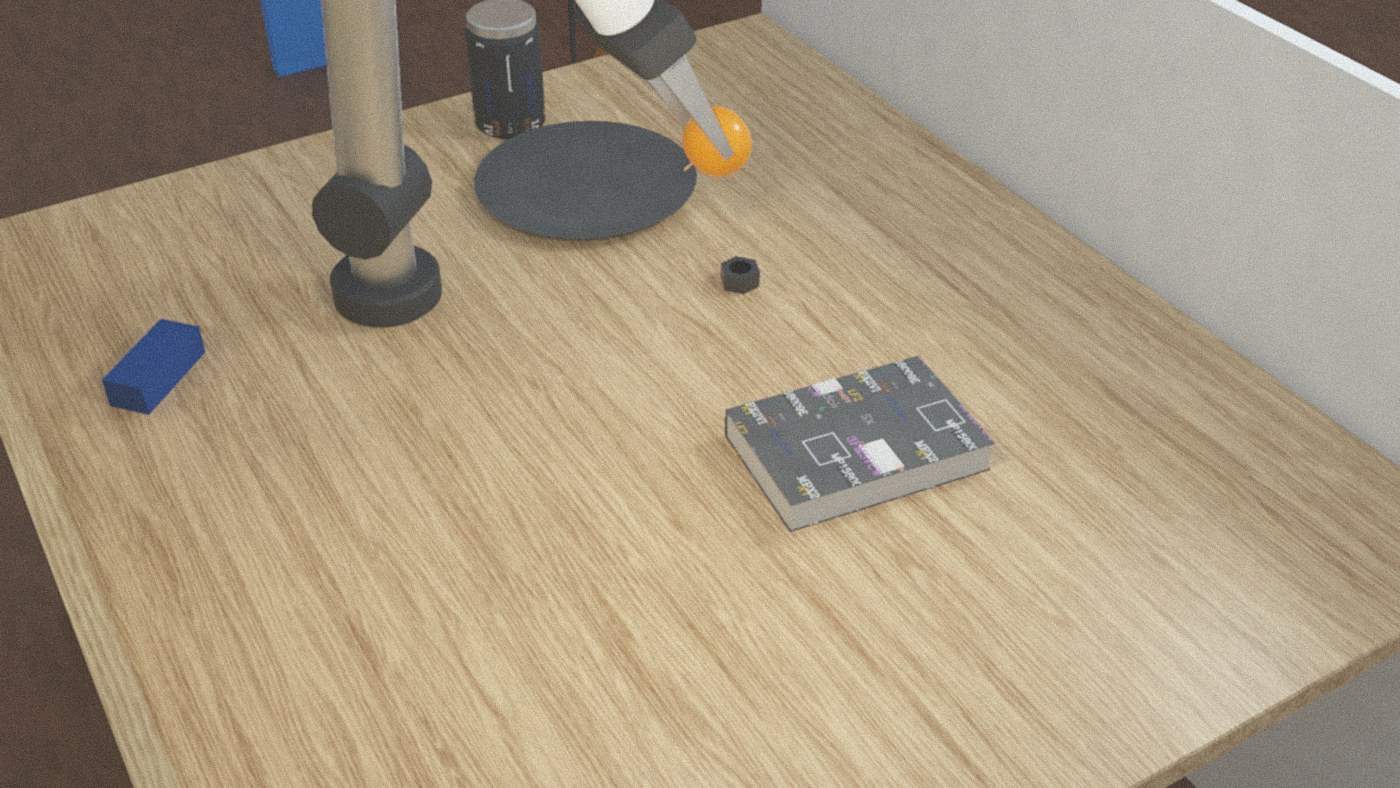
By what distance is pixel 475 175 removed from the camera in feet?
5.91

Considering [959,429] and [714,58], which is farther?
[714,58]

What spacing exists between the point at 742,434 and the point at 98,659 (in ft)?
2.30

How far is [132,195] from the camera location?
1.79m

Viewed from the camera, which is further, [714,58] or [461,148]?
[714,58]

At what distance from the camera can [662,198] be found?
1.77 meters

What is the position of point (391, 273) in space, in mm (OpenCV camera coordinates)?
(-317, -124, 1584)

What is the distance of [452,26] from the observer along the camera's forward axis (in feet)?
11.34

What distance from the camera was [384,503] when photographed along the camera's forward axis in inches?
55.02

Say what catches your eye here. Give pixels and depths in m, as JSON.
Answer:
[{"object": "plate", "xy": [585, 179], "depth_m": 1.816}, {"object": "block", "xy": [154, 366], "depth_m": 1.496}]

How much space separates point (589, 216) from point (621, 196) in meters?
0.06

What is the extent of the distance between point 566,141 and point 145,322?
54.5 centimetres

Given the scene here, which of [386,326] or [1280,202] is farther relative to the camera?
[386,326]

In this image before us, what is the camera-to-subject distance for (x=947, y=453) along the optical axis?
1.40m

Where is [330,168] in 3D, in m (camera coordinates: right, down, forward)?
(-0.442, -0.269, 1.841)

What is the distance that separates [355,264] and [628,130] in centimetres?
44.3

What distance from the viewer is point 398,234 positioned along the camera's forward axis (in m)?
1.54

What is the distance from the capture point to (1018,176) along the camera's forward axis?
5.892 feet
